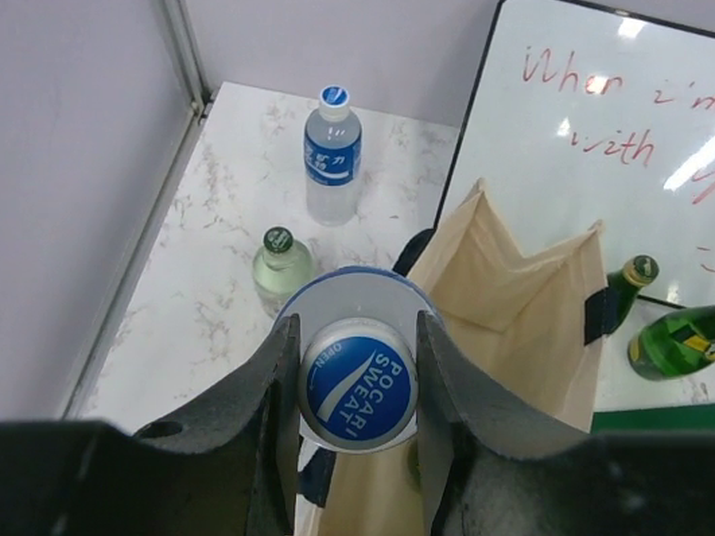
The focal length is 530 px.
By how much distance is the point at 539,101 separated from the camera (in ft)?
1.886

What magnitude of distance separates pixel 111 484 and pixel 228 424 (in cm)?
3.5

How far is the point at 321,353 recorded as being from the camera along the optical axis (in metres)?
0.127

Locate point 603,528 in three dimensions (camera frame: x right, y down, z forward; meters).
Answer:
(0.019, 0.021, 0.041)

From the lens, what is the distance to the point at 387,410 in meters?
0.126

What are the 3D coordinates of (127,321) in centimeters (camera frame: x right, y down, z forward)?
(-27.0, 6.2, 62.4)

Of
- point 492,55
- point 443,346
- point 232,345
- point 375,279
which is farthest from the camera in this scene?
point 232,345

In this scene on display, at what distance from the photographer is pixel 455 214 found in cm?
41.4

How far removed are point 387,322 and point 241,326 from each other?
0.509m

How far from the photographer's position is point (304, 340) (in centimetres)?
14.1

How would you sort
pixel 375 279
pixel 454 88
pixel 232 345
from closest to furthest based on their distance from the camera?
1. pixel 375 279
2. pixel 232 345
3. pixel 454 88

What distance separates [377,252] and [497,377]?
0.213 meters

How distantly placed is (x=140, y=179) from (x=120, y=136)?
0.267 ft

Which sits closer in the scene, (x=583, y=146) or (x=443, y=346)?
(x=443, y=346)

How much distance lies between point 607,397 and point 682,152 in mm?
291

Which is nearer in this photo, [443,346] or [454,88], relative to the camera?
[443,346]

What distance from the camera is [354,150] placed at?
561mm

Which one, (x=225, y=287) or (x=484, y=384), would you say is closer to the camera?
(x=484, y=384)

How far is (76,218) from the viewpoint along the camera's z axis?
583mm

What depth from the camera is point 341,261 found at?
66.9cm

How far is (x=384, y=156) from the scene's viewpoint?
74.2 centimetres

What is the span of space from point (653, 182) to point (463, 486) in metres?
0.613

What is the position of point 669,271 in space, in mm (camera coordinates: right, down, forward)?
(377, 4, 624)
